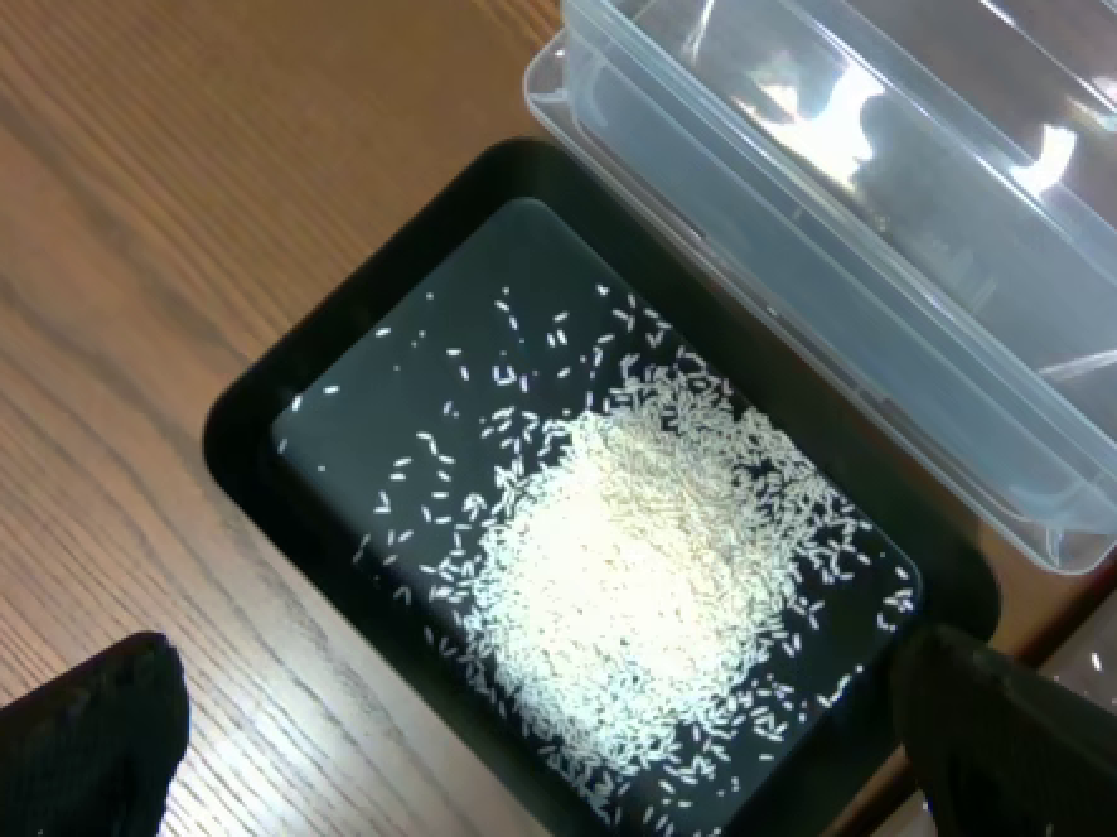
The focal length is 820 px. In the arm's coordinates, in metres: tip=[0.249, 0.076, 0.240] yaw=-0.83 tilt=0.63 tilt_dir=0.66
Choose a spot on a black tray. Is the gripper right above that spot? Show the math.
Black tray: pixel (525, 170)
Going straight down, the gripper lands at: (495, 567)
Error right in the image ≈ 0.009 m
Error up in the image ≈ 0.170 m
Image right, in the arm's axes = (cos(yaw), sin(yaw)) = (cos(-0.83), sin(-0.83)) = (0.675, -0.738)
Image up, in the arm's axes = (-sin(yaw), cos(yaw)) = (0.738, 0.675)
Move = error right * image right + error up * image up = 0.009 * (0.675, -0.738) + 0.170 * (0.738, 0.675) = (0.132, 0.108) m
Target = tip + move = (0.249, 0.076) + (0.132, 0.108) = (0.381, 0.184) m
Length of the move = sqrt(0.132^2 + 0.108^2) = 0.171 m
Lined up (within 0.02 m)? 0.171 >= 0.02, so no
